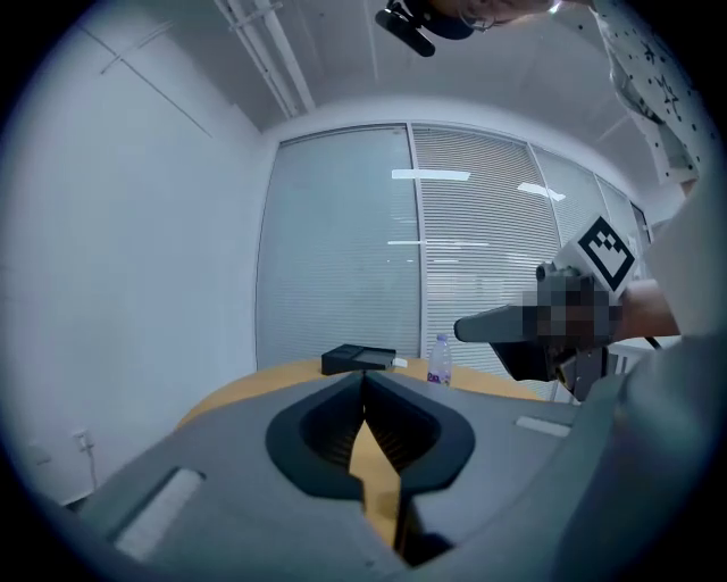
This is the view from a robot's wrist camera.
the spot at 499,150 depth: 0.944 meters
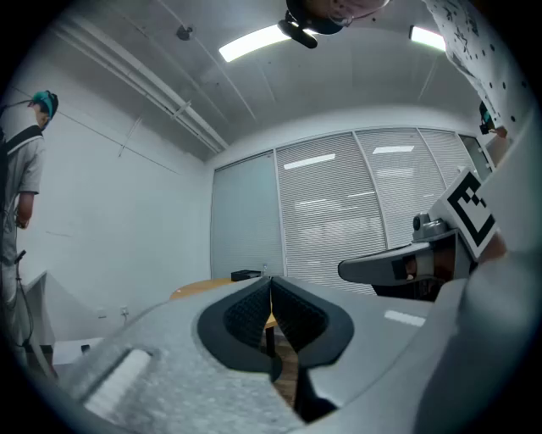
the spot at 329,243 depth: 1.257 meters
